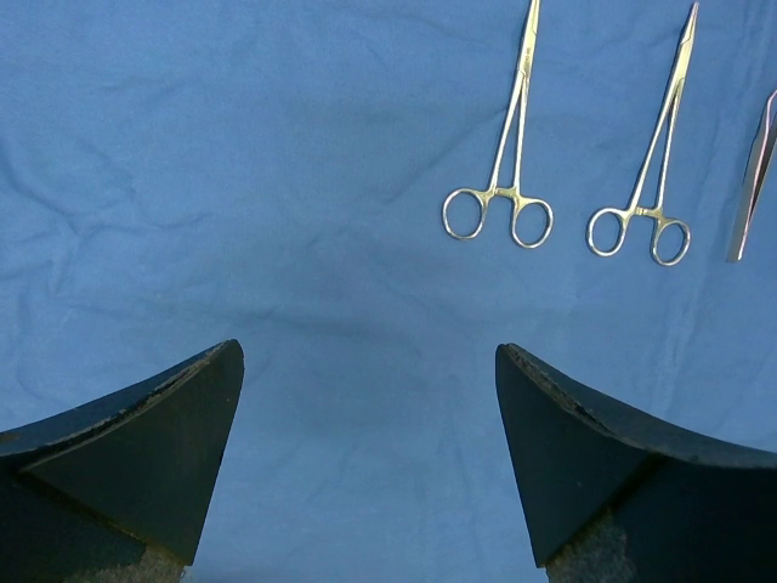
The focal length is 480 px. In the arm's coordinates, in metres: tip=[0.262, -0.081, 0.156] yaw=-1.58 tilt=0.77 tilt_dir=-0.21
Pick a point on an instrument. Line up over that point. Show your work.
Instrument: at (483, 197)
Where the gripper would land: (336, 294)
Gap right in the picture ≈ 0.089 m
Gap up in the picture ≈ 0.058 m
Picture right, in the arm's axes = (cos(yaw), sin(yaw)) = (cos(-1.58), sin(-1.58)) = (-0.009, -1.000)
Picture up, in the arm's axes = (-sin(yaw), cos(yaw)) = (1.000, -0.009)
Move = gap right × picture right + gap up × picture up = 0.089 × (-0.009, -1.000) + 0.058 × (1.000, -0.009) = (0.057, -0.090) m
Goal = tip + move = (0.262, -0.081) + (0.057, -0.090) = (0.319, -0.171) m
Length of the move = √(0.057² + (-0.090)²) = 0.107 m
Already lined up (within 0.02 m)? 0.107 ≥ 0.02, so no
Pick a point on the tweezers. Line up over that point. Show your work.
Tweezers: at (761, 151)
Where the gripper would land: (336, 294)
Gap right in the picture ≈ 0.284 m
Gap up in the picture ≈ 0.092 m
Picture right, in the arm's axes = (cos(yaw), sin(yaw)) = (cos(-1.58), sin(-1.58)) = (-0.009, -1.000)
Picture up, in the arm's axes = (-sin(yaw), cos(yaw)) = (1.000, -0.009)
Move = gap right × picture right + gap up × picture up = 0.284 × (-0.009, -1.000) + 0.092 × (1.000, -0.009) = (0.089, -0.285) m
Goal = tip + move = (0.262, -0.081) + (0.089, -0.285) = (0.351, -0.366) m
Length of the move = √(0.089² + (-0.285)²) = 0.299 m
Already lined up (within 0.02 m)? 0.299 ≥ 0.02, so no
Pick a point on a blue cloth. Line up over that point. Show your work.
Blue cloth: at (227, 169)
Where the gripper would land: (336, 294)
Gap right in the picture ≈ -0.059 m
Gap up in the picture ≈ 0.071 m
Picture right, in the arm's axes = (cos(yaw), sin(yaw)) = (cos(-1.58), sin(-1.58)) = (-0.009, -1.000)
Picture up, in the arm's axes = (-sin(yaw), cos(yaw)) = (1.000, -0.009)
Move = gap right × picture right + gap up × picture up = -0.059 × (-0.009, -1.000) + 0.071 × (1.000, -0.009) = (0.072, 0.058) m
Goal = tip + move = (0.262, -0.081) + (0.072, 0.058) = (0.334, -0.023) m
Length of the move = √(0.072² + 0.058²) = 0.092 m
Already lined up (within 0.02 m)? 0.092 ≥ 0.02, so no
